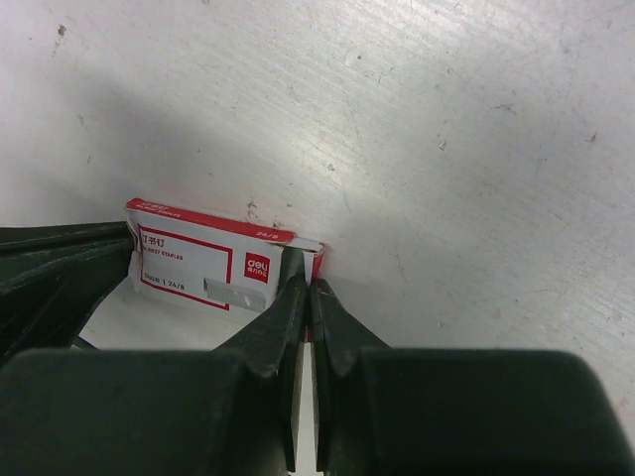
Q: nearer the camera? the point at (344, 327) or the point at (325, 199)
A: The point at (344, 327)
Q: Which one is less deep in the scene, the point at (391, 106) or the point at (422, 331)?
A: The point at (391, 106)
Q: I need to know which is nearer the camera, the point at (290, 243) or the point at (614, 158).
A: The point at (614, 158)
Q: Range to the point at (603, 372)? In inches, please.
A: ~5.1in
